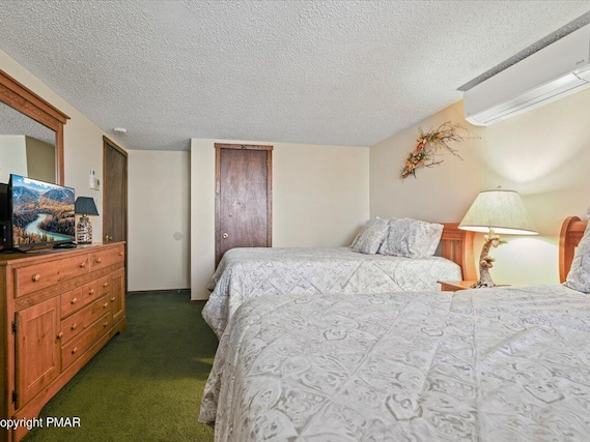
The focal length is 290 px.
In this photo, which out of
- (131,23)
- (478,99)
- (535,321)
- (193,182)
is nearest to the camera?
(535,321)

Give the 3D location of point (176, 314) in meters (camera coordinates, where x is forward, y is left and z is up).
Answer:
(3.46, 1.46, -1.15)

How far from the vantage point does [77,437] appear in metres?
1.46

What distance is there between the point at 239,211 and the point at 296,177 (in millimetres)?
1009

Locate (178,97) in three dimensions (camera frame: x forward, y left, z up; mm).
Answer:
(2592, 1078, 1140)

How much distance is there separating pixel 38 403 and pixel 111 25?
220 cm

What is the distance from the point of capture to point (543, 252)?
2.08m

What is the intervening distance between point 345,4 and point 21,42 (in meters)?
2.03

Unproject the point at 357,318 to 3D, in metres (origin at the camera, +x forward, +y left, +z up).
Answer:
(1.10, -0.23, -0.37)

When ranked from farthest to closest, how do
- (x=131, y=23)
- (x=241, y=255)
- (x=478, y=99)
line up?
(x=241, y=255), (x=478, y=99), (x=131, y=23)

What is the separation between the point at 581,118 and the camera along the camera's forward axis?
187cm

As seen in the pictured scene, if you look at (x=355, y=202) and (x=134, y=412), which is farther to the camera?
(x=355, y=202)

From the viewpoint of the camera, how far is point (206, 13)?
1548 mm

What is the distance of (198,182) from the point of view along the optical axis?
4.01 m

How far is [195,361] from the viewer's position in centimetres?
229

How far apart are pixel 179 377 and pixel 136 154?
3.64 metres

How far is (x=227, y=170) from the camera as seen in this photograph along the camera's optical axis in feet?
13.6

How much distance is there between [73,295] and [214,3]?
2037 millimetres

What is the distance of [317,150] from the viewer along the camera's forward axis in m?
4.44

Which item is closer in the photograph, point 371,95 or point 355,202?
point 371,95

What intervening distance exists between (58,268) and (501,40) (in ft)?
10.3

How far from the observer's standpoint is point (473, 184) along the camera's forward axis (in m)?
2.67

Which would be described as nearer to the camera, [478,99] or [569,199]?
[569,199]
